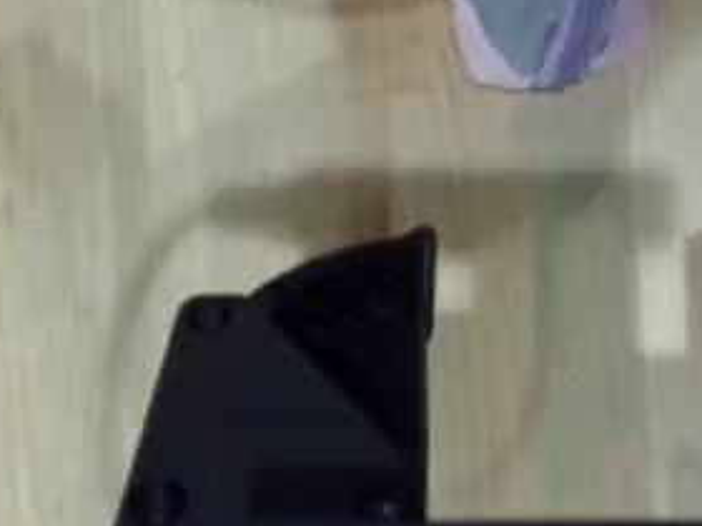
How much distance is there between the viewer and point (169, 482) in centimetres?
13.0

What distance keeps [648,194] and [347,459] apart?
0.238 metres

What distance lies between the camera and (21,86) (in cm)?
36.2

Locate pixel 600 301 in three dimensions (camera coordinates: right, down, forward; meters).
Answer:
(0.094, 0.015, 0.336)

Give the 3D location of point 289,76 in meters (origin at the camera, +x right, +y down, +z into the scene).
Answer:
(-0.023, -0.072, 0.349)

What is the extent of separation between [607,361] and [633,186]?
66 millimetres

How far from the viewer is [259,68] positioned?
0.350 m

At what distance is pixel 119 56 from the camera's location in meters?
0.357

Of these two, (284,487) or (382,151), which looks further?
(382,151)

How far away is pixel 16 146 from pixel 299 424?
10.41 inches

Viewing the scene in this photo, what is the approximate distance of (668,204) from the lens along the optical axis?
13.10 inches

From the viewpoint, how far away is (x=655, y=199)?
33.3 centimetres

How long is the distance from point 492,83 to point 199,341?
0.209 metres

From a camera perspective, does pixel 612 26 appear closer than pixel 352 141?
Yes

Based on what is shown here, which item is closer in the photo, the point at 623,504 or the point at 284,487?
the point at 284,487

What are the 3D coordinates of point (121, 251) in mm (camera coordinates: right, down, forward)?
(-86, -5, 358)

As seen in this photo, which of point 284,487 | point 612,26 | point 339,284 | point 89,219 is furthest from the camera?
point 89,219

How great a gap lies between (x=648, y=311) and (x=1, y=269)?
24.6cm

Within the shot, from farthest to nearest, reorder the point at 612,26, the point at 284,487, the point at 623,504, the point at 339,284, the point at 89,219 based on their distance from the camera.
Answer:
the point at 89,219 → the point at 623,504 → the point at 612,26 → the point at 339,284 → the point at 284,487

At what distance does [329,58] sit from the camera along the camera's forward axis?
34.7 centimetres

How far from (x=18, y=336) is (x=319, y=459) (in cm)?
26.2

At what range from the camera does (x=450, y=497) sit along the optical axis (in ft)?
1.127

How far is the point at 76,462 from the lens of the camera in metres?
0.361
